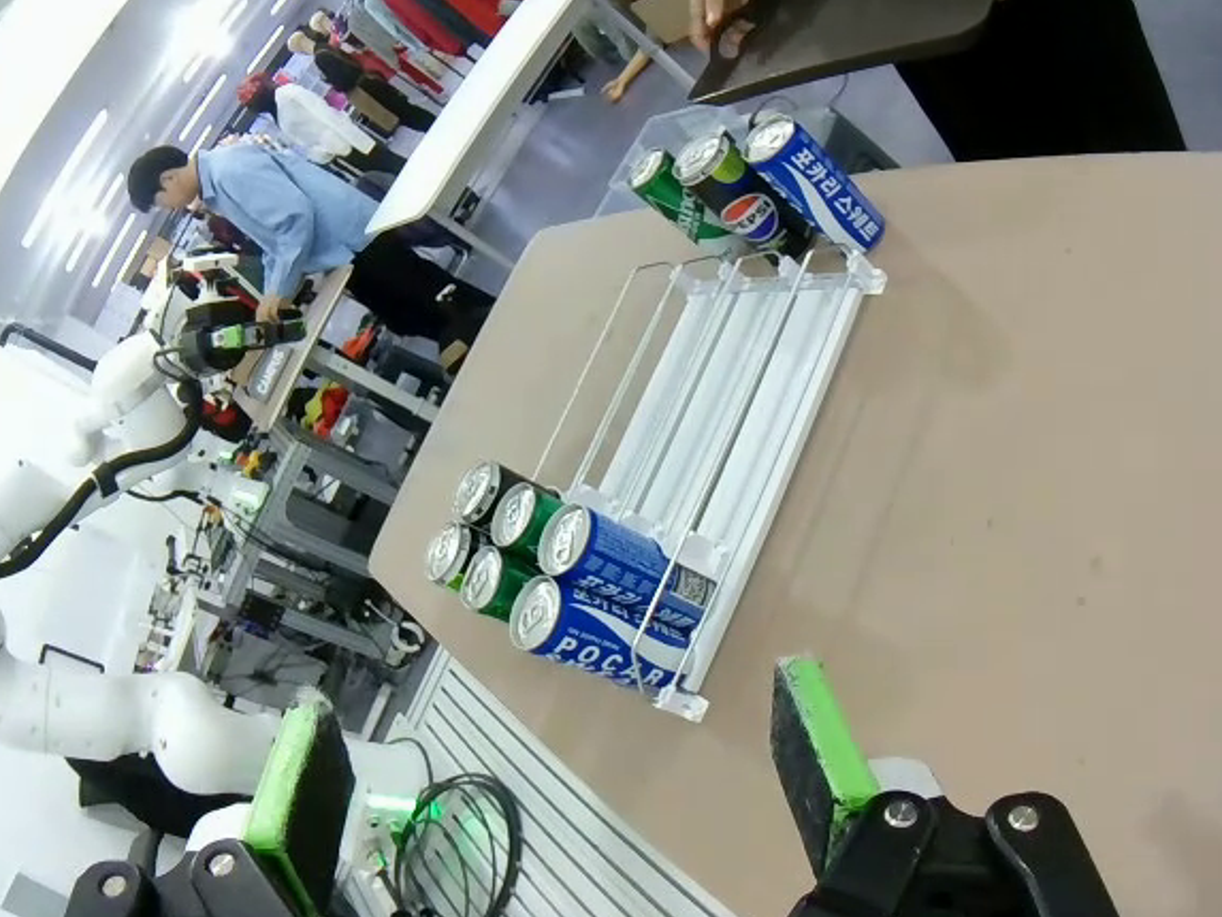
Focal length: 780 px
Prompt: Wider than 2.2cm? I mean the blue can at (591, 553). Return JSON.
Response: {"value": true}

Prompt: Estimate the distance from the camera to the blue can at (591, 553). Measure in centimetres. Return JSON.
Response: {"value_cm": 50}

